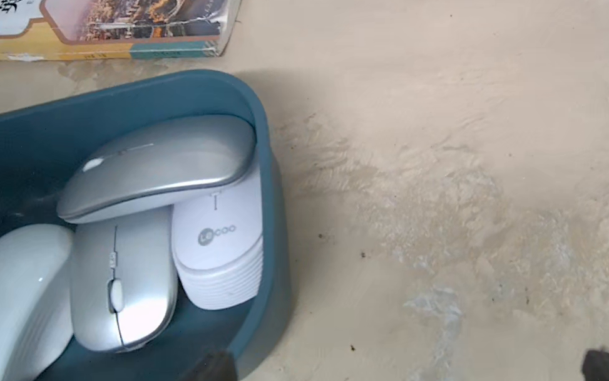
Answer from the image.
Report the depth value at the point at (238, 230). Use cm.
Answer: 25.5 centimetres.
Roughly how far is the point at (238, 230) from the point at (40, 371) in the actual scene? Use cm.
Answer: 13.1 centimetres.
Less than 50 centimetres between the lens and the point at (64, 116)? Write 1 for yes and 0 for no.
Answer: 1
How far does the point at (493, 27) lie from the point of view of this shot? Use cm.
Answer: 30.1 centimetres.
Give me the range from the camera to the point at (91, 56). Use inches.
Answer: 15.2 inches.
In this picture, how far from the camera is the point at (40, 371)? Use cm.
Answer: 28.8 centimetres.
